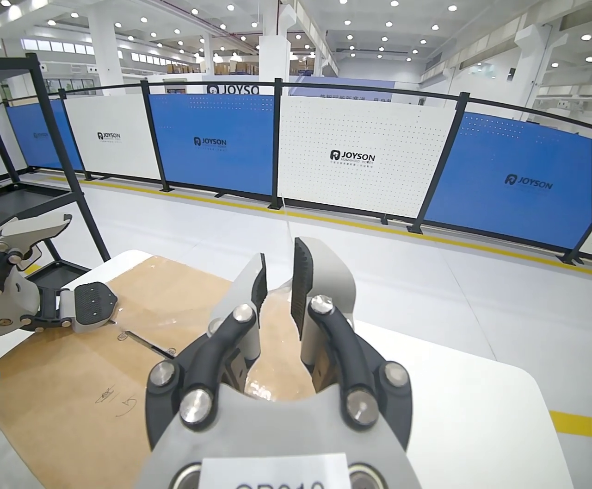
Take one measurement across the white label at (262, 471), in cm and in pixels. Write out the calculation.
Real span ≈ 3.4 cm
Endpoints: (201, 471), (348, 471)
Span in pixels = 348 − 201 = 147 px
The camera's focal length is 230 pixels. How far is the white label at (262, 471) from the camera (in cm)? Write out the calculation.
Distance from the camera = focal length × real span ÷ span in pixels = 230 × 3.4 ÷ 147 = 5.3 cm
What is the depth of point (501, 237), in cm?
205.7
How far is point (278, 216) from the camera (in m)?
2.26
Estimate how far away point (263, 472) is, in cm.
5.1
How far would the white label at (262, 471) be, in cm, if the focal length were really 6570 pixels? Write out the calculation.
Distance from the camera = focal length × real span ÷ span in pixels = 6570 × 3.4 ÷ 147 = 152.0 cm
